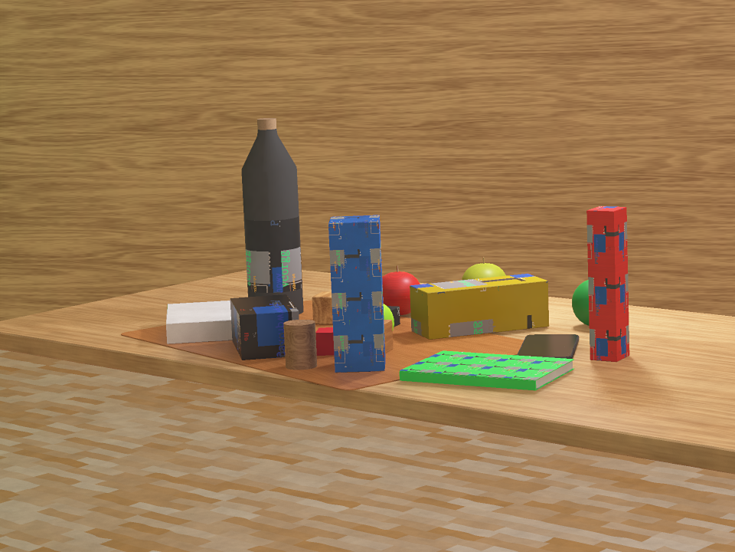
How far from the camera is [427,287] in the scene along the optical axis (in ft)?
9.553

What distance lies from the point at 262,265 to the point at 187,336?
0.727 feet

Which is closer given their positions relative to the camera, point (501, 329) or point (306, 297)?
point (501, 329)

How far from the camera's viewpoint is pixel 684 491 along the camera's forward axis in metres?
4.496

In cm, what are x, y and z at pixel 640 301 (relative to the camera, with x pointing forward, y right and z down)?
(597.9, 83.3, 7.8)

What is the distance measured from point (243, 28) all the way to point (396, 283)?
126.27 inches

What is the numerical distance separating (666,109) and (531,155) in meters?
0.431

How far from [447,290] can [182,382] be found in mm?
3081

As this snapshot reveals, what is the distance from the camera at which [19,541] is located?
4.326 metres

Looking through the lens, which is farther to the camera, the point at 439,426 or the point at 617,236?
the point at 439,426

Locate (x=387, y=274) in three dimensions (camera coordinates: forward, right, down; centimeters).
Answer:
(306.5, 3.2, -0.2)

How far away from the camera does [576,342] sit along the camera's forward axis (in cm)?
278.4

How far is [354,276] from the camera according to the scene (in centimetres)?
265.4

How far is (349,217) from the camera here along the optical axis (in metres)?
2.695

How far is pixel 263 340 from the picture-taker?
278.6 centimetres

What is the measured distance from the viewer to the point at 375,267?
2.651 m

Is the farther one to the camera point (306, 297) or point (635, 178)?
point (635, 178)
